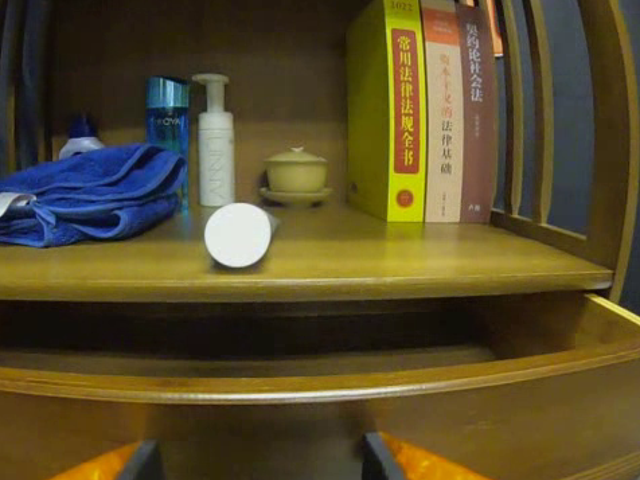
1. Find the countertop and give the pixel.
<334, 274>
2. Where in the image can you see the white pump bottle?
<214, 140>
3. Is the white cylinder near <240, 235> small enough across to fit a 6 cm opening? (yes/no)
yes
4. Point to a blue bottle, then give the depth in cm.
<167, 113>, 45.8 cm
